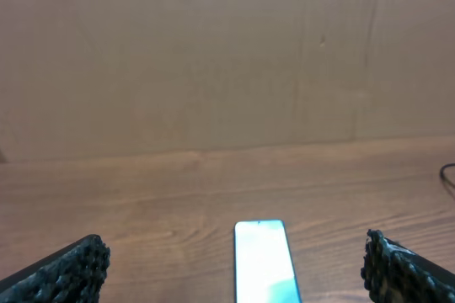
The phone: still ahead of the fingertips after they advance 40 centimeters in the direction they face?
No
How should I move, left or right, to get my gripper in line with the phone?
The phone? right.
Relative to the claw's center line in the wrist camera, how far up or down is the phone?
Go 21.6 centimeters down.
